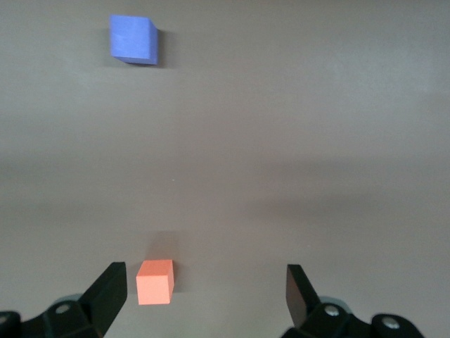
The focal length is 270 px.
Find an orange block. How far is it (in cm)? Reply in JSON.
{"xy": [155, 283], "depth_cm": 52.4}
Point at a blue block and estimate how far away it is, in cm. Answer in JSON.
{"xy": [133, 36], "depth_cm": 41.9}
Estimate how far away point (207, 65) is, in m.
0.490
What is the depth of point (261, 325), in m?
0.622
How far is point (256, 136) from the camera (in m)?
0.524
